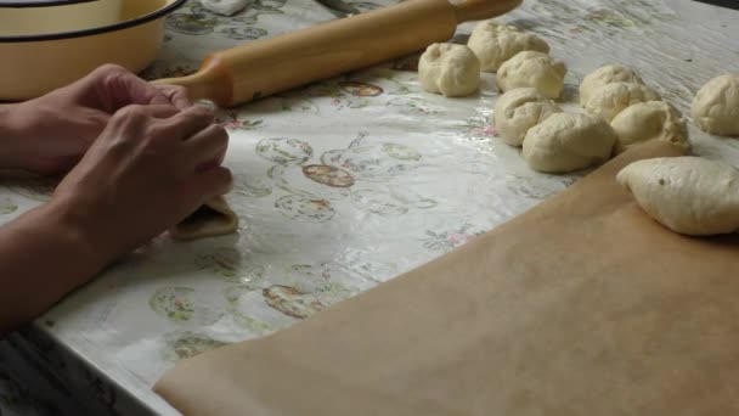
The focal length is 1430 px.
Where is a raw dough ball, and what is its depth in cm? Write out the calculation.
Pixel: (568, 142)
Opposite edges: (524, 150), (615, 135)
Size in pixels = √((615 − 524)² + (150 − 135)²) = 92 px
Real size ≈ 6.3 cm
Depth = focal length × real size / size in pixels = 1430 × 6.3 / 92 = 97.9 cm
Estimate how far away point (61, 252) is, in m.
0.830
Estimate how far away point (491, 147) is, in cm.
101.6
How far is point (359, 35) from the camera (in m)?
1.124
